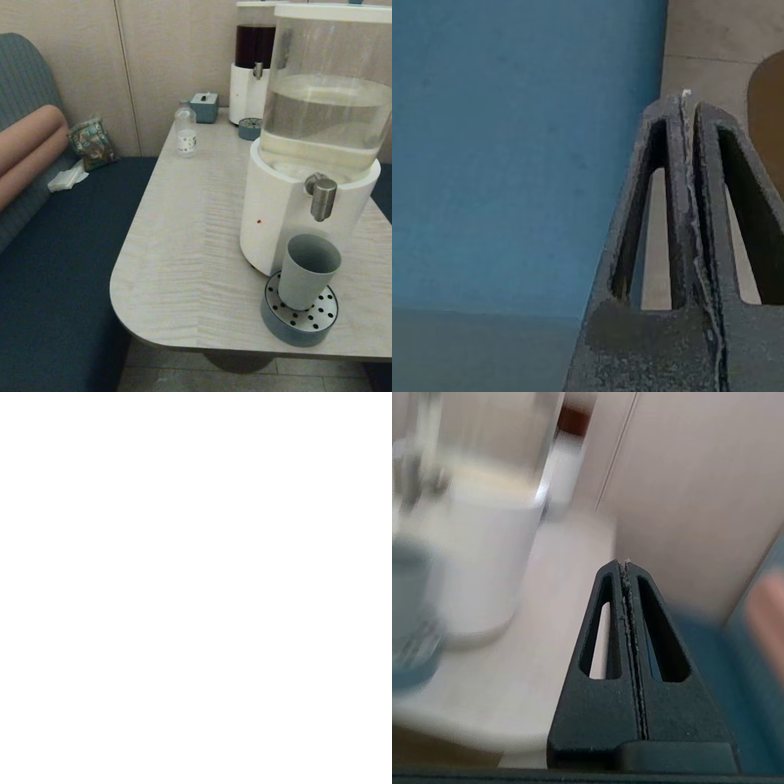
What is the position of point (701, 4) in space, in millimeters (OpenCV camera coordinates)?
(299, -501, 1623)

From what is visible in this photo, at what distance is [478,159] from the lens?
69.1cm

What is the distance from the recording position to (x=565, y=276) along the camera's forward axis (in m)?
0.61

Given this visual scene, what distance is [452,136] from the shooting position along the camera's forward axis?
0.71 m

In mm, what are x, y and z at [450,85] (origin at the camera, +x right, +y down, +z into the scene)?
(-160, -132, 760)

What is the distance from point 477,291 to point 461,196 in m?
0.11

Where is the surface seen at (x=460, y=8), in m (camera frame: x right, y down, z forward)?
(-0.168, -0.252, 0.850)

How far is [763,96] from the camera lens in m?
1.39

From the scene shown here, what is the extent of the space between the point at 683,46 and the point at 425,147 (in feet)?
3.19

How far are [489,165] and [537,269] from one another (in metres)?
0.14

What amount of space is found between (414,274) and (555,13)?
404 millimetres

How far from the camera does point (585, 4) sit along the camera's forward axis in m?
0.85

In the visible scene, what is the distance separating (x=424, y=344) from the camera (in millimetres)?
675

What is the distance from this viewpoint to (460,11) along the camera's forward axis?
0.84m

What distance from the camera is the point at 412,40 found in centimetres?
81.2

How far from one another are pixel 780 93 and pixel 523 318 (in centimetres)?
99.2

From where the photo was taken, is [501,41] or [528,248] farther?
[501,41]

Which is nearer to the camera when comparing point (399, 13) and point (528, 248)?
point (528, 248)

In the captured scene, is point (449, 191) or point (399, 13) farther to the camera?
point (399, 13)

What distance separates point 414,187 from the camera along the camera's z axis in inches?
26.42

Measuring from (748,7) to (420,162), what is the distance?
1.19 metres
